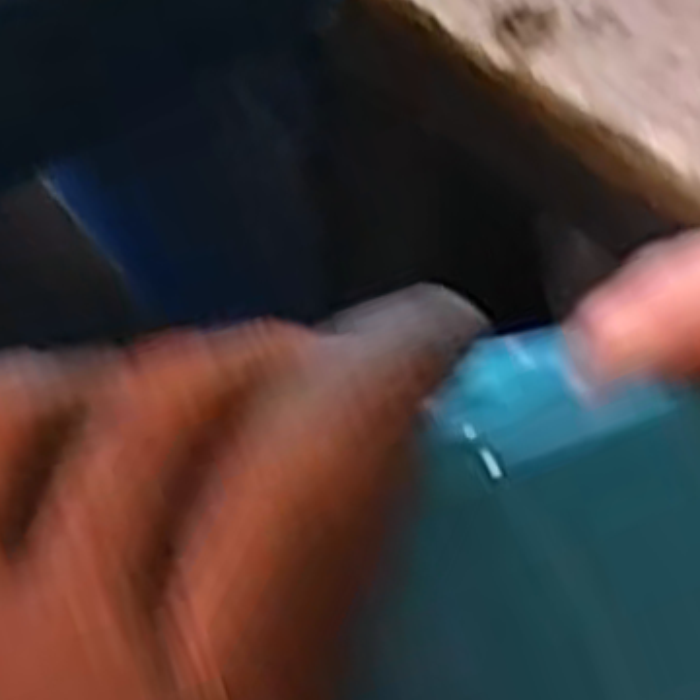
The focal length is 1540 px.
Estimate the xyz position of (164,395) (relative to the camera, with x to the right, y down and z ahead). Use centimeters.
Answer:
(-2.2, 0.6, 19.0)

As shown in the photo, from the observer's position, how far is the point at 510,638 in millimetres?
239

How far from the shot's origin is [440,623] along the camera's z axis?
0.236 m

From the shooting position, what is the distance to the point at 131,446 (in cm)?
18.6

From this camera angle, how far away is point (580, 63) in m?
0.499

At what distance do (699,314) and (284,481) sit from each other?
7.2 centimetres

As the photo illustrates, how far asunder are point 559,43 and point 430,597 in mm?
308

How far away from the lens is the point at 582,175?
49.5 cm

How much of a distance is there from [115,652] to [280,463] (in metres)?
0.028

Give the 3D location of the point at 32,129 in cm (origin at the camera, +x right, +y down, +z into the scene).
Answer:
(-10.7, -7.5, 53.6)

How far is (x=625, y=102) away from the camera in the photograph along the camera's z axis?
0.491 metres

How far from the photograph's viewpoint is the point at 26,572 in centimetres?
18.3

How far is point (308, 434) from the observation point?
18.1 cm

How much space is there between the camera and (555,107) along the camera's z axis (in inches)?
19.38

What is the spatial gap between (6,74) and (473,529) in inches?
13.30

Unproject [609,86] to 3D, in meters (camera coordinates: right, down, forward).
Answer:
(0.084, -0.085, 0.495)
